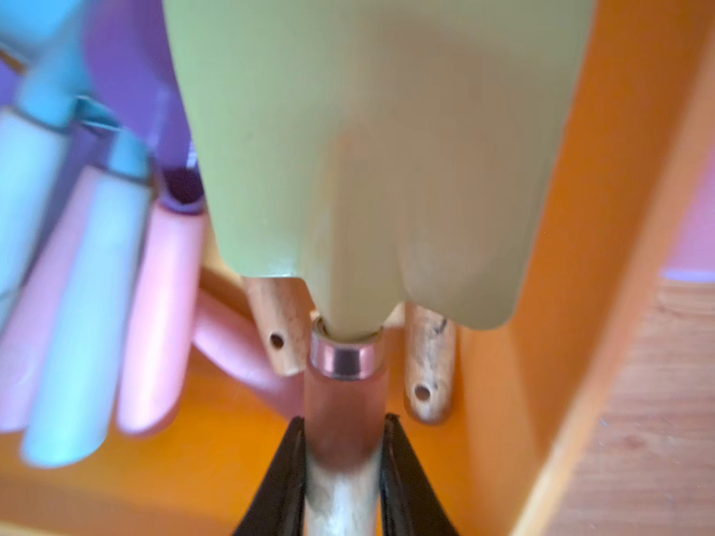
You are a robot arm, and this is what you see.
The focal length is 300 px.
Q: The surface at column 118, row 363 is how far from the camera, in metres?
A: About 0.116 m
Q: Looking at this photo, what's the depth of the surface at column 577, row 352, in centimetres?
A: About 7.8 cm
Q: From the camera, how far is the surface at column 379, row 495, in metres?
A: About 0.086 m
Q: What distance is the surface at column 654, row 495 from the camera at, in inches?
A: About 6.9 in
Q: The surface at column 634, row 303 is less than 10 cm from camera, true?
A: Yes
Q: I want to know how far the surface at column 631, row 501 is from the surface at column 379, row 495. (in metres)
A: About 0.183 m
